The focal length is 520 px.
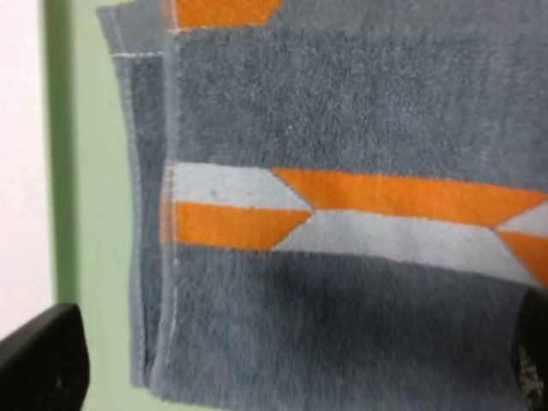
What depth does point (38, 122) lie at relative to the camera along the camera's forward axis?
0.810 feet

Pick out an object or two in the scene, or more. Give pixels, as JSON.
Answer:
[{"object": "towel", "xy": [342, 112]}]

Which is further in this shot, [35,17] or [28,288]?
[28,288]

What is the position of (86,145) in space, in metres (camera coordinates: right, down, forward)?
(-0.087, -0.027, 0.243)

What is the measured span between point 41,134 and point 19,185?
0.098 feet

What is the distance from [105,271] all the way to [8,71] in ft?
0.34

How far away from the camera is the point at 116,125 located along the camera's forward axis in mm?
237

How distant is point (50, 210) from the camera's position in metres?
0.26

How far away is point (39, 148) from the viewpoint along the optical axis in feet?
0.82

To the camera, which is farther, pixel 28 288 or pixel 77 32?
pixel 28 288

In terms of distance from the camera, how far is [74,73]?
0.23 m

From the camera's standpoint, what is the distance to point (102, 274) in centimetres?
25.9

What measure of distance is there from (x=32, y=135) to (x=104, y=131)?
0.04m

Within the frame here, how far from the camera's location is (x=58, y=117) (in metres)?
0.24

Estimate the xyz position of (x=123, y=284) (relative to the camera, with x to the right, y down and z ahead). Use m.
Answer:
(-0.074, 0.040, 0.258)

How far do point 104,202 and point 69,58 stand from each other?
6.6 cm

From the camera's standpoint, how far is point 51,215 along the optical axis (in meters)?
0.26
